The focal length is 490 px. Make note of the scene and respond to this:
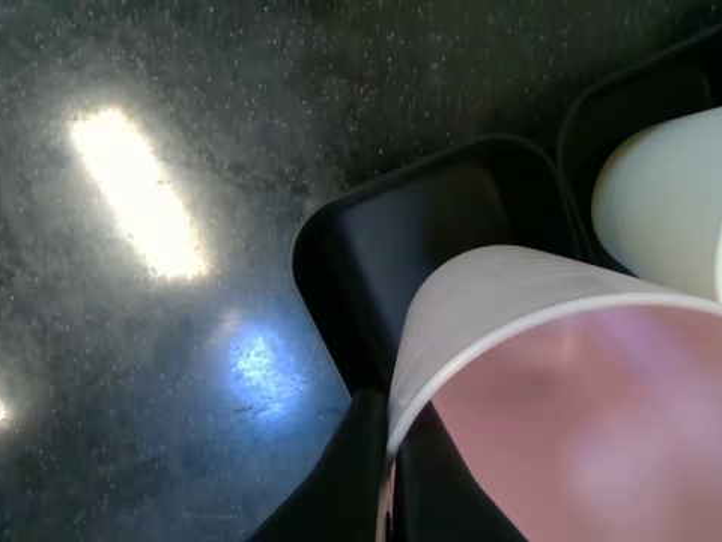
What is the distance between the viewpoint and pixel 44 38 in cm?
16.7

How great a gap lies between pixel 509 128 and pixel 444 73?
0.107 ft

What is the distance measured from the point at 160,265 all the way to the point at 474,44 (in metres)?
0.144

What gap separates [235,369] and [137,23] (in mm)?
132

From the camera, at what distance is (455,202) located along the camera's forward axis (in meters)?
0.189

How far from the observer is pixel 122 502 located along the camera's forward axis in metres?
0.208

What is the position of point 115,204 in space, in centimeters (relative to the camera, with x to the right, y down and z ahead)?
(-9.1, -2.5, 18.1)

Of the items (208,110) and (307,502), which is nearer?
(307,502)

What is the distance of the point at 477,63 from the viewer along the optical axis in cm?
18.0

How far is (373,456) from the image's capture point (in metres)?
0.075

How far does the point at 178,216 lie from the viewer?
0.604 feet

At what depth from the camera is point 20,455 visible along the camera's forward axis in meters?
0.200

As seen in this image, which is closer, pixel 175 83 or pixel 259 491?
pixel 175 83

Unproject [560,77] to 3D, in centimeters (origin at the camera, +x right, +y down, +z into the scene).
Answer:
(7.6, -7.3, 18.3)

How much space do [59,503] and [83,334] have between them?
78 mm

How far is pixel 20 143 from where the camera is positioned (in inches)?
6.86

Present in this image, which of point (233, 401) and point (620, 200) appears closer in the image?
point (620, 200)

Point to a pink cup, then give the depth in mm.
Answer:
(600, 407), 131 mm
